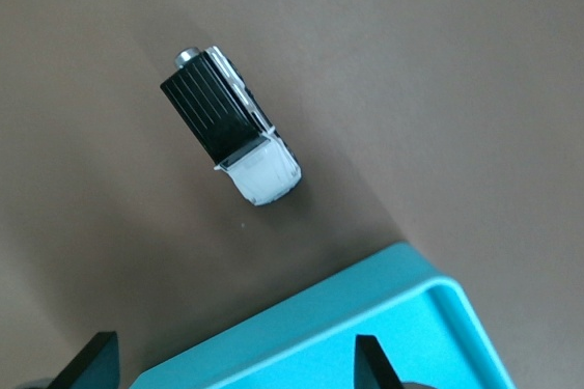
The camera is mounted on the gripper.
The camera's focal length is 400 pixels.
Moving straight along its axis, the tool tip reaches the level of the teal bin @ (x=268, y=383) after 21.1 centimeters.
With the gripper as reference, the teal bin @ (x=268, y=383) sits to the right.
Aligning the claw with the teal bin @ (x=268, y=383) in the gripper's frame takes 1.4 centimeters right and 14.6 centimeters down.
